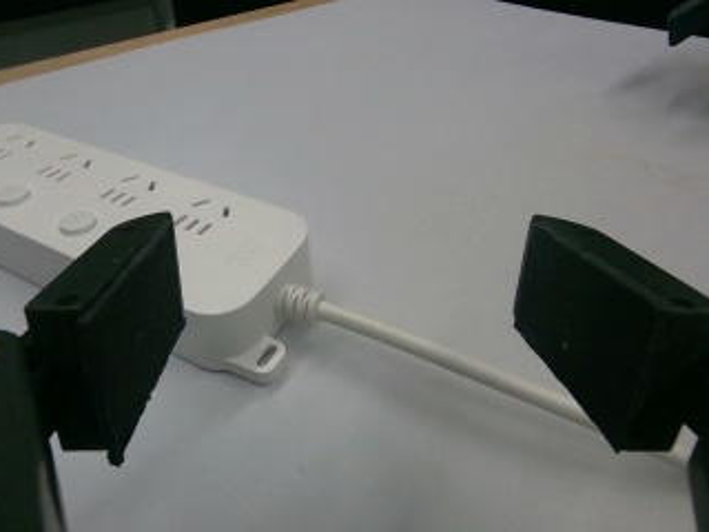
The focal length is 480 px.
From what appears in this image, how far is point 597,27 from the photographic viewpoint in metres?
0.55

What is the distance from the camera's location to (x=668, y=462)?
0.543ft

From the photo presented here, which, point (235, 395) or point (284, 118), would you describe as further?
point (284, 118)

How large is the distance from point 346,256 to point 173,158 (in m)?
0.14

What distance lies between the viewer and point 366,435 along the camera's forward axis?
16.6 centimetres

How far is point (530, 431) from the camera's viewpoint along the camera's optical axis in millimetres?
171

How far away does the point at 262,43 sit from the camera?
0.47 meters

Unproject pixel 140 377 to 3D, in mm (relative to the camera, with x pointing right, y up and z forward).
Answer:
(-39, -20, 85)

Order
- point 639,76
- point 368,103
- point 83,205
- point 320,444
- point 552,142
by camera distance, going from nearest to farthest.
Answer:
point 320,444 → point 83,205 → point 552,142 → point 368,103 → point 639,76

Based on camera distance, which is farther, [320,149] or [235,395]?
[320,149]

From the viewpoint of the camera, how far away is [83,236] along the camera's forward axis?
186 millimetres

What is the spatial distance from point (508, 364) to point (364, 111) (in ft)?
0.77

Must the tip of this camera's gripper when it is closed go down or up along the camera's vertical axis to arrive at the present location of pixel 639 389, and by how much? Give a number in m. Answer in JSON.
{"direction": "down", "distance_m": 0.024}

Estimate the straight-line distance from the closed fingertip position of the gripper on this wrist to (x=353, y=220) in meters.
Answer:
0.15

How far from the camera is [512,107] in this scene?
0.38 metres

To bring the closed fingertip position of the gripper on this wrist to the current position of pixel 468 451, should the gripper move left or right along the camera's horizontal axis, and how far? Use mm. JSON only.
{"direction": "right", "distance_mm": 42}

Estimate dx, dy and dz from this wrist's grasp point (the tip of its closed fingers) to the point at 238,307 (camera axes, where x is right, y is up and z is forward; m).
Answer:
(-0.036, -0.019, 0.054)

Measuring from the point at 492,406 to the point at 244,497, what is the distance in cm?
9.2

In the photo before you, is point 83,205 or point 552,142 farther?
point 552,142

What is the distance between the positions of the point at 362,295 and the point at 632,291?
5.64 inches

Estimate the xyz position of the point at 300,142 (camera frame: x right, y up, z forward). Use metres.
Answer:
(-0.037, 0.082, 0.320)

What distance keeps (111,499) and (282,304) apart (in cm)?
8.5

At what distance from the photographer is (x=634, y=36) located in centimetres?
52.6

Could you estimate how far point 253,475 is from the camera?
0.15 m

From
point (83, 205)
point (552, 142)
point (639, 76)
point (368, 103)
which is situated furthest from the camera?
point (639, 76)

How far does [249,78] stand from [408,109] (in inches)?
5.50

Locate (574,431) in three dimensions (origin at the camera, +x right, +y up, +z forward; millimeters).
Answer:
(76, -57, 172)
